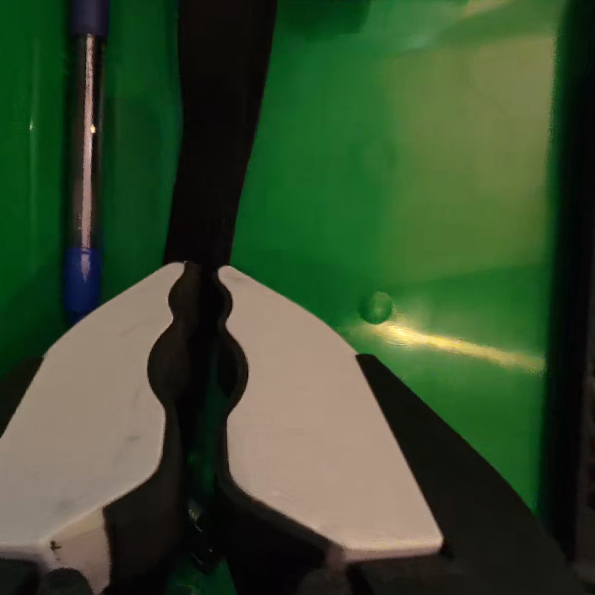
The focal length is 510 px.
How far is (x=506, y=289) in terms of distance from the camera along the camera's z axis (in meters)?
0.161

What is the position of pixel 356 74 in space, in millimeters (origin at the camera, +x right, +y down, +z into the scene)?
(14, -64, 155)

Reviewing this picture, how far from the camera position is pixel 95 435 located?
7.4cm

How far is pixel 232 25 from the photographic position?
0.123 m

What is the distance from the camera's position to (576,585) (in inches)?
2.64

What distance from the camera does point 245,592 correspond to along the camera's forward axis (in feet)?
0.511

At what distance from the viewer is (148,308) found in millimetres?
104

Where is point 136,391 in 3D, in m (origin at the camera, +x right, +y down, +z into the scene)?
(-0.028, 0.016, 0.082)

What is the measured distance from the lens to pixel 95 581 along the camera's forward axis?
64mm

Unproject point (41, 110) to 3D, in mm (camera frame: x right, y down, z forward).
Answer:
(-70, -50, 127)

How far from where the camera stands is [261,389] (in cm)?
8.8

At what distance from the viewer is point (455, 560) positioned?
0.219 ft
